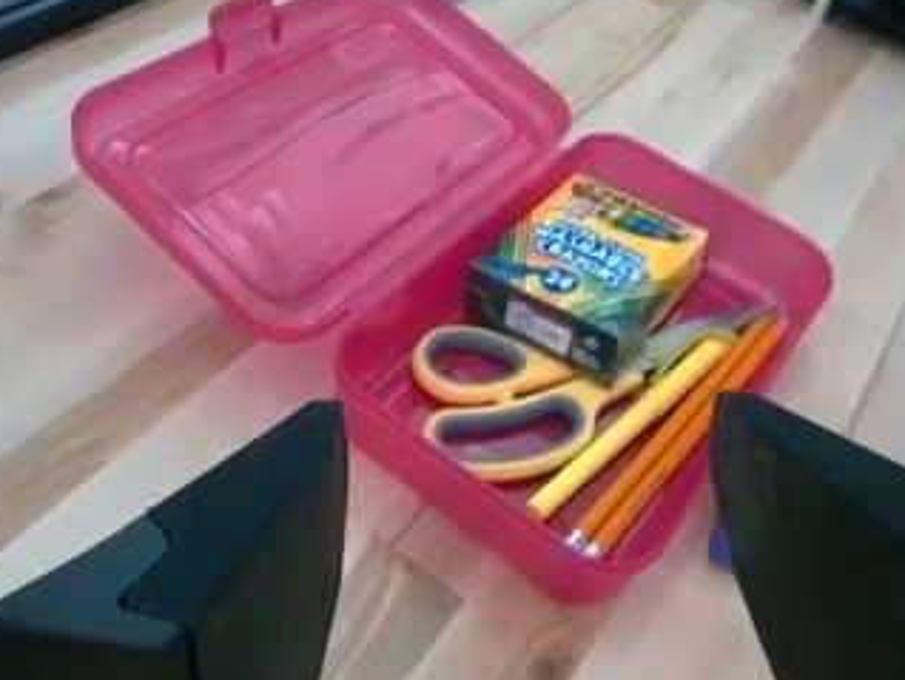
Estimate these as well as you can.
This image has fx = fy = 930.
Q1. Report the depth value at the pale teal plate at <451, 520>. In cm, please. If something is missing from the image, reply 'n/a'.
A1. n/a

Q2. Point to the tray, then give the depth in cm. If something is missing from the image, reply 'n/a'.
A2. <482, 496>, 32.2 cm

Q3. How wide does the green-and-yellow crayon box measure, in cm? If something is missing from the image, reply 'n/a'.
A3. The green-and-yellow crayon box is roughly 7.8 cm across.

